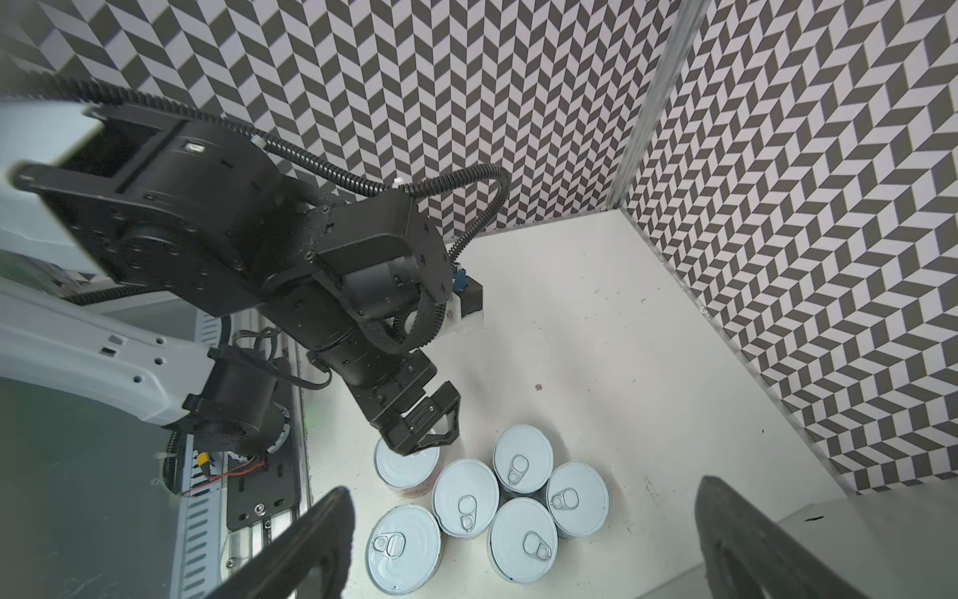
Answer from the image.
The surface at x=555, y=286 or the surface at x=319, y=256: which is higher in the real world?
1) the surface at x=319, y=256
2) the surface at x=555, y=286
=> 1
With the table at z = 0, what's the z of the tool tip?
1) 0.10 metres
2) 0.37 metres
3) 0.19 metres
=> 2
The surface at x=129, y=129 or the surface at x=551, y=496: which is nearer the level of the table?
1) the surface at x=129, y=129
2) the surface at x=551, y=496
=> 2
